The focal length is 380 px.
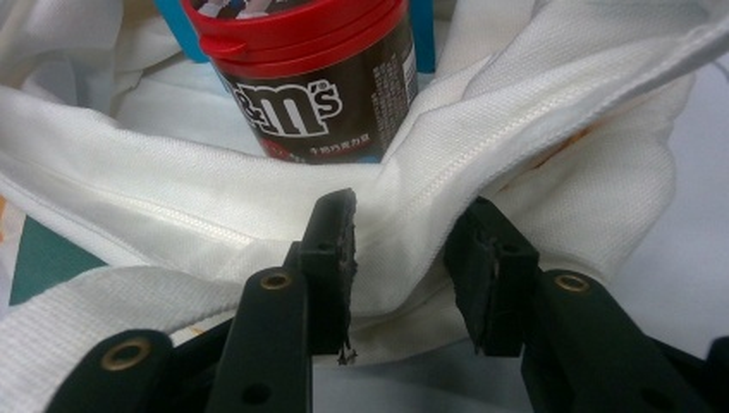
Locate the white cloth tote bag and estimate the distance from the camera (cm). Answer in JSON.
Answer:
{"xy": [557, 129], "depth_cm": 7.3}

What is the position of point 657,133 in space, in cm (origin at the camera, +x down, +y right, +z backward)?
(-1.8, 7.2, -9.1)

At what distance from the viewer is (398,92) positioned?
11.5 centimetres

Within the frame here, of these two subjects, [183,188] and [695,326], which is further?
[183,188]

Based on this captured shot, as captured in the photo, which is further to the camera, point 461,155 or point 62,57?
point 62,57

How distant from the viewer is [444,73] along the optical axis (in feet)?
0.409

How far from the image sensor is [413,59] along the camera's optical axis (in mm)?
120

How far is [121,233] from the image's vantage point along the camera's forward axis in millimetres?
119

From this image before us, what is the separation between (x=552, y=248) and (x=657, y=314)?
49 millimetres

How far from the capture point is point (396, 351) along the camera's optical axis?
4.20 inches

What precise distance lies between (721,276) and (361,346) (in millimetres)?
104

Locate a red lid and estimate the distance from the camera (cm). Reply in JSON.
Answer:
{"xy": [308, 43], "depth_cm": 9.1}

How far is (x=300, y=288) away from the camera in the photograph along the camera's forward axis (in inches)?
2.41

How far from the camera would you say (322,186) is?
0.117m

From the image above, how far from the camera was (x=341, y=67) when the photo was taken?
9.7 cm

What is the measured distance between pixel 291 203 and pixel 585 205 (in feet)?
0.261

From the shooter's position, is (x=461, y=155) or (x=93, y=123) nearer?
(x=461, y=155)

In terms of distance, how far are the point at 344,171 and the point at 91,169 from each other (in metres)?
0.092

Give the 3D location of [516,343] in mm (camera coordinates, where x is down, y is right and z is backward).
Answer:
(27, 30, -72)
